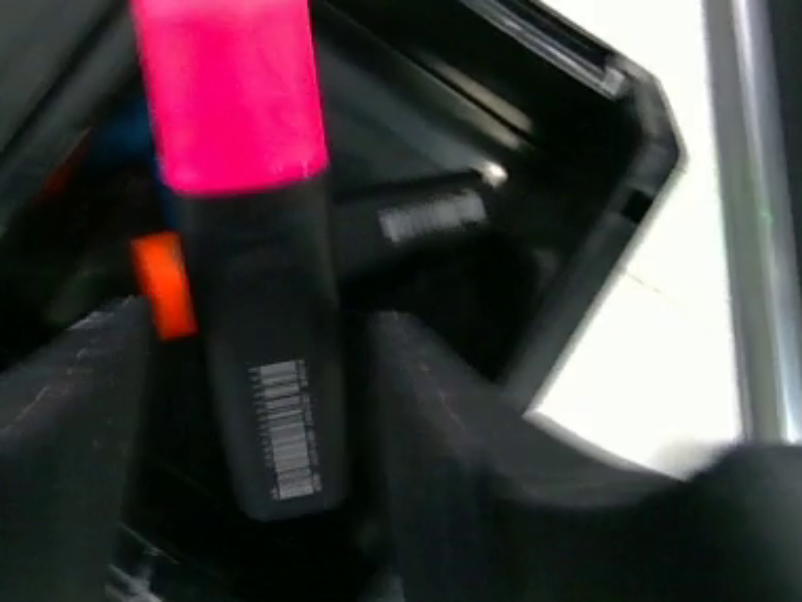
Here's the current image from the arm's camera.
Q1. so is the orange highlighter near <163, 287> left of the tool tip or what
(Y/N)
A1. Y.

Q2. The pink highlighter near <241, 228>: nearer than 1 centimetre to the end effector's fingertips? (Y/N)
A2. N.

